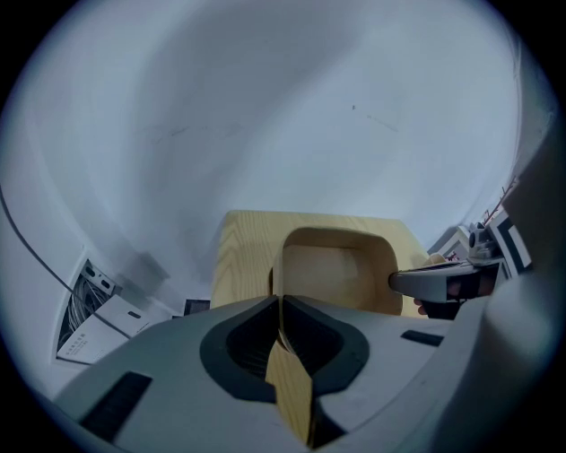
More than 10 centimetres between the camera and the point at 210,180? (yes/no) Yes
The point at 389,263 nearer to the lens than the point at 203,271? (yes/no) Yes
Not the pixel distance, the real one: how far is the point at 389,263 from the point at 213,248 in cm? Number only. 41
How much further from the lens than the point at 239,290 is the point at 308,163 in cm? Number only. 7
How far off is the point at 203,271 from the point at 210,180 in cm? Number only. 36
